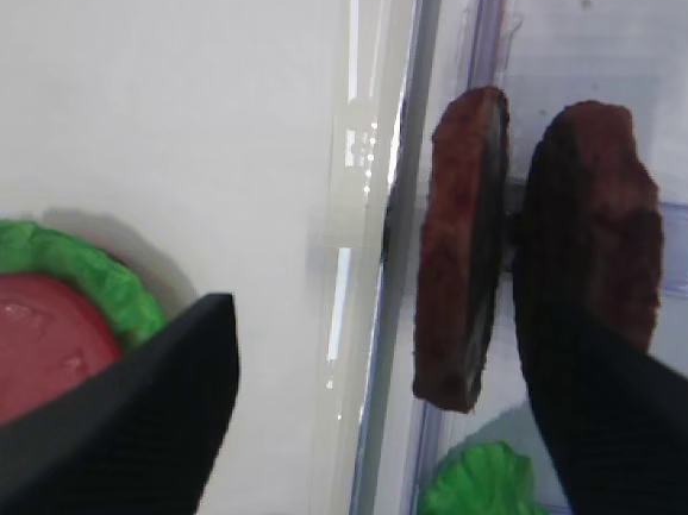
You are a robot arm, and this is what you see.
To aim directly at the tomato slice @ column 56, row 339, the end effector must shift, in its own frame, down.
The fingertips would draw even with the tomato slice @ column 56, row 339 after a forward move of 6.4 cm.
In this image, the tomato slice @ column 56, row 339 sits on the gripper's left.
